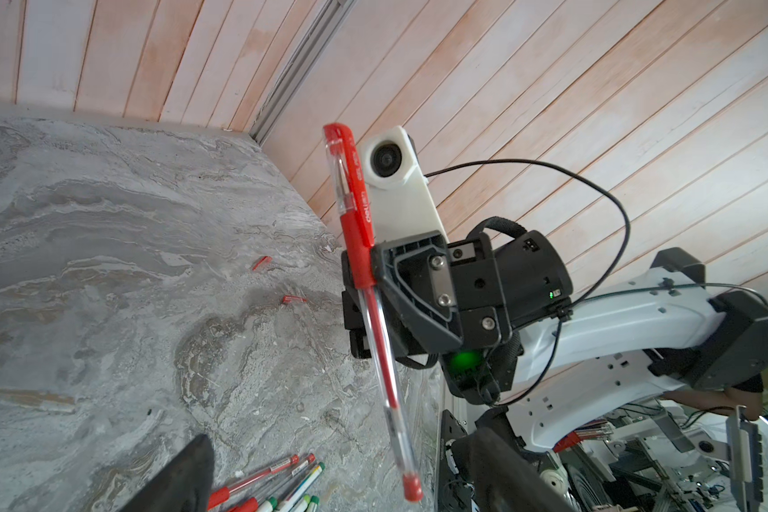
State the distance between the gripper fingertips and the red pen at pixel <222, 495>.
23.1 cm

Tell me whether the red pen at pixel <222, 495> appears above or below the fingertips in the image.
below

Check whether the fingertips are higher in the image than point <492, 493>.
yes

